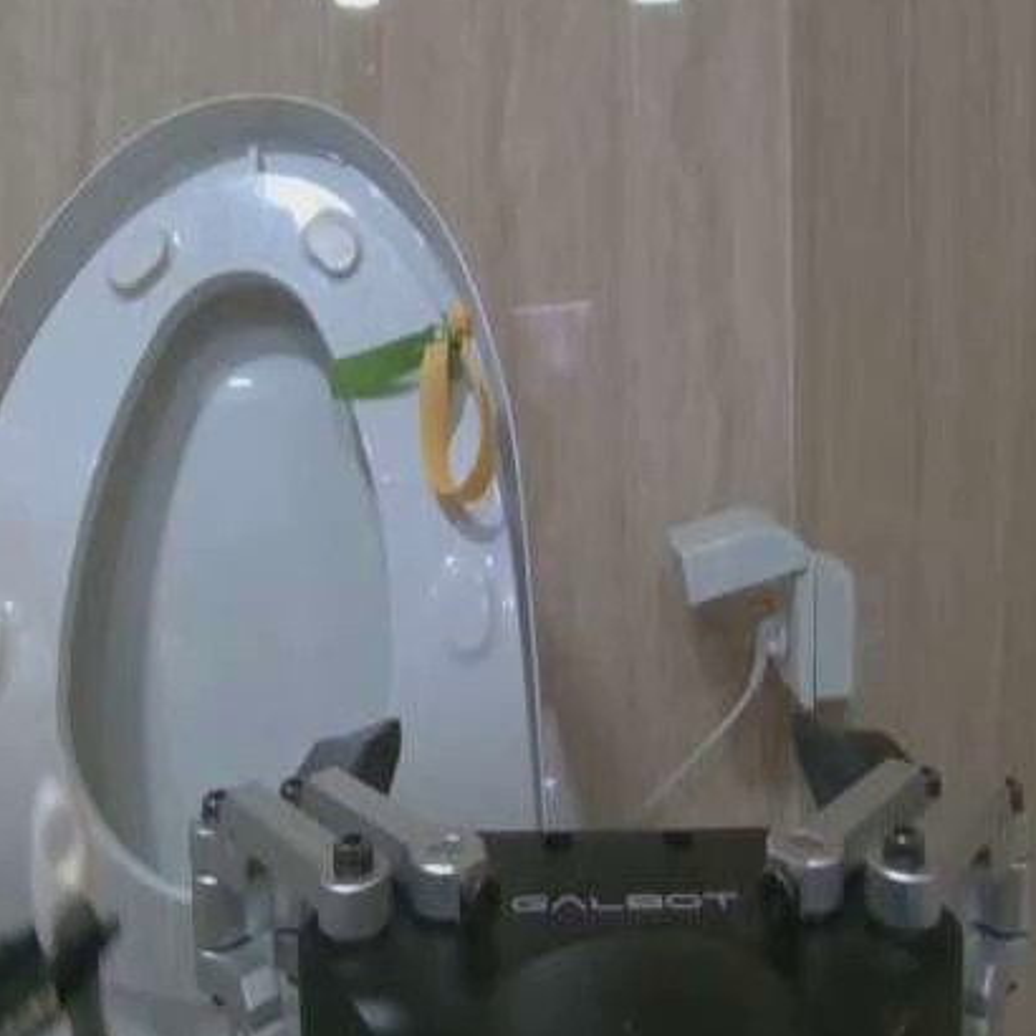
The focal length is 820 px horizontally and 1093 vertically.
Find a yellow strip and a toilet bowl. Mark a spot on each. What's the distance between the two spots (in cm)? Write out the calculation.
Yellow strip: at (451, 342), depth: about 51.8 cm
Toilet bowl: at (193, 562), depth: about 56.5 cm
Offset in the image plane: about 21.6 cm
Depth offset = 56.5 - 51.8 = 4.7 cm
Total distance = sqrt(offset in the image plane^2 + depth offset^2) = sqrt(21.6^2 + 4.7^2) = 22.1 cm
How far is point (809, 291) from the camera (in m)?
0.809
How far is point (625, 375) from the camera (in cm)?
85.9
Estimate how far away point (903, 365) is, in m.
0.618
